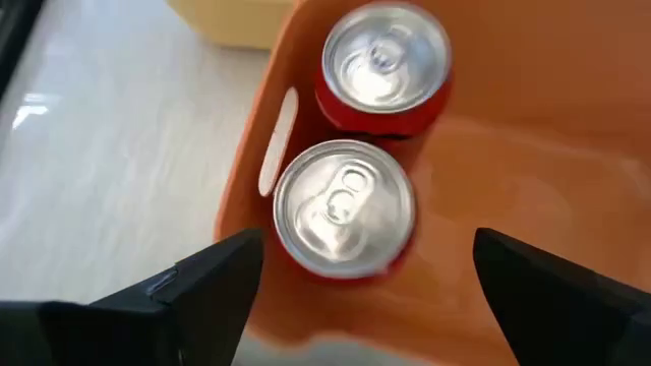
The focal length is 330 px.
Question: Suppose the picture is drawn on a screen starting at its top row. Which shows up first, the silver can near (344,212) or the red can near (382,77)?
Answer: the red can

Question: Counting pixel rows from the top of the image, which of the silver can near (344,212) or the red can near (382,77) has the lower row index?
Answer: the red can

